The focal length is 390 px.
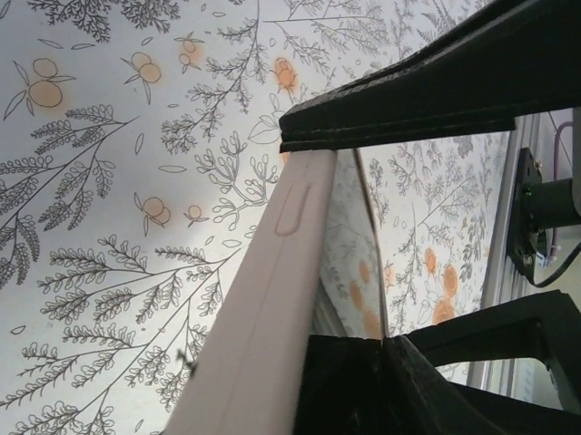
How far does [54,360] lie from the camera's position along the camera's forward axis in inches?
5.96

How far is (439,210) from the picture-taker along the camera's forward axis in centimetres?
36.9

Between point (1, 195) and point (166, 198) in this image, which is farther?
point (166, 198)

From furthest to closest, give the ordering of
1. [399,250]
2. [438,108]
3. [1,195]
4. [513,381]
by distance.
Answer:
1. [513,381]
2. [399,250]
3. [1,195]
4. [438,108]

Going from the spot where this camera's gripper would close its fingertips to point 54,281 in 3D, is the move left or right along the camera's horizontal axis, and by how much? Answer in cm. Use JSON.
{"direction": "left", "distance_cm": 9.9}

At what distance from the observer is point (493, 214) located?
46.0 cm

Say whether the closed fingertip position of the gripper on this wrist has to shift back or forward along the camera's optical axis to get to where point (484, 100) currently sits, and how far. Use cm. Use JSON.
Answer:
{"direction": "back", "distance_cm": 3.0}

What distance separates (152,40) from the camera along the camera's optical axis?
197 millimetres

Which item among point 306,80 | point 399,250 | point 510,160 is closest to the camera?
point 306,80

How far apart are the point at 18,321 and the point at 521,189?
0.553 meters

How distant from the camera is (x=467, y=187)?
16.55 inches

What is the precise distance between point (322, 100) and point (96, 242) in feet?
0.404

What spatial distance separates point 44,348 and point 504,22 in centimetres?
17.3

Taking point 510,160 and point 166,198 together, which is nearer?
point 166,198

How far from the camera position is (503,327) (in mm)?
126

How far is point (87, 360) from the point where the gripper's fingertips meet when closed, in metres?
0.110

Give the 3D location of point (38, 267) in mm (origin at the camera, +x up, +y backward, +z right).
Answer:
(-19, -152, -93)

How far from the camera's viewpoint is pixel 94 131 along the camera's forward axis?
0.173 m

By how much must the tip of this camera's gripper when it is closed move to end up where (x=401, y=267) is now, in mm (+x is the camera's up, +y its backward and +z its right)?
(-6, -215, 80)

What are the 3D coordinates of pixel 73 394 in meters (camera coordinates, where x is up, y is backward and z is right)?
(-0.067, -0.153, -0.081)

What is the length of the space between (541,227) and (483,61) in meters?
0.537

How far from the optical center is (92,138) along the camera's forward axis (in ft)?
0.564

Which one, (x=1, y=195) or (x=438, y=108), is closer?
(x=438, y=108)

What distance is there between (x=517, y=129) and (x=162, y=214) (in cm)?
56.9

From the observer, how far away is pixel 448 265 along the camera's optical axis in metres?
0.364

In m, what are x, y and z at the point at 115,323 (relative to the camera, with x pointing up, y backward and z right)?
(-0.044, -0.167, -0.071)

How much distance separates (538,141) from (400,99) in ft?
2.274
